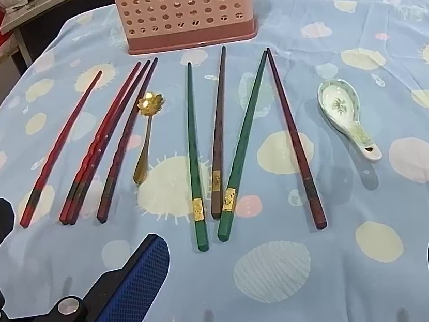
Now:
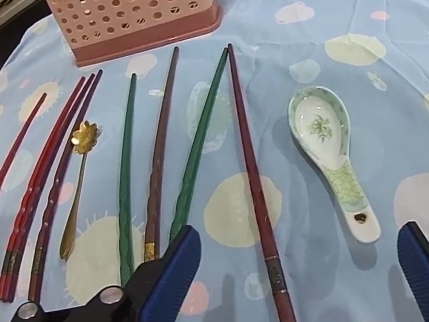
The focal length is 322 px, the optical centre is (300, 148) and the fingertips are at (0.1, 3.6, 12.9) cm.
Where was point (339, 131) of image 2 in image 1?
[352, 107]
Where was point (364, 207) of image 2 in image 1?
[371, 144]
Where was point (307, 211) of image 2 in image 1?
[331, 153]
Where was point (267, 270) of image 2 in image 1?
[304, 187]
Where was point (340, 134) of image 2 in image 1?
[353, 109]
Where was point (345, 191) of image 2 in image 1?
[358, 137]
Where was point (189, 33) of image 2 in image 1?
[233, 38]
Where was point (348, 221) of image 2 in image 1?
[362, 150]
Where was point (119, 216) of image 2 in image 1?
[188, 155]
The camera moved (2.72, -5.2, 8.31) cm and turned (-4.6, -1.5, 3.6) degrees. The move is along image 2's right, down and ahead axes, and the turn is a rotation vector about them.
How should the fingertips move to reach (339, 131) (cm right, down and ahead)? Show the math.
In image 1: (352, 107)
Lens distortion: small
Corrected for the turn = (352, 107) rotated by (4.6, 1.5, -3.6) degrees = (358, 77)
Parallax in y = 77 - 131 = -54 px
Pixels from centre = 77 - 148 = -71 px
Depth = (focal length × move down - pixels from centre × move ahead) / parallax = (322 × (-5.2) - (-71) × 8.31) / (-54) = (-1674.4 - (-590.01)) / (-54) = -1084.39 / (-54) = 20.1 cm
Right of the camera = (x - centre x) × depth / focal length = (339 - 300) × 20.1 / 322 = 2.4 cm
Down from the camera = (y - centre y) × depth / focal length = (131 - 148) × 20.1 / 322 = -1.1 cm
From the fingertips = (right, down, depth) - fingertips = (2.4, -1.1, 20.1) - (0.1, 3.6, 12.9) = (2.3, -4.7, 7.2) cm
Between the fingers? no
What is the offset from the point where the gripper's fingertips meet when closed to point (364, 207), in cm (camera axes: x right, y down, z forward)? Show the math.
In image 1: (371, 144)
Lens distortion: small
Corrected for the turn = (371, 144) rotated by (4.6, 1.5, -3.6) degrees = (379, 113)
Parallax in y = 113 - 207 = -94 px
Pixels from centre = 113 - 148 = -35 px
Depth = (focal length × move down - pixels from centre × move ahead) / parallax = (322 × (-5.2) - (-35) × 8.31) / (-94) = (-1674.4 - (-290.85)) / (-94) = -1383.55 / (-94) = 14.7 cm
Right of the camera = (x - centre x) × depth / focal length = (364 - 300) × 14.7 / 322 = 2.9 cm
Down from the camera = (y - centre y) × depth / focal length = (207 - 148) × 14.7 / 322 = 2.7 cm
From the fingertips = (right, down, depth) - fingertips = (2.9, 2.7, 14.7) - (0.1, 3.6, 12.9) = (2.8, -0.9, 1.8) cm
Between the fingers? no
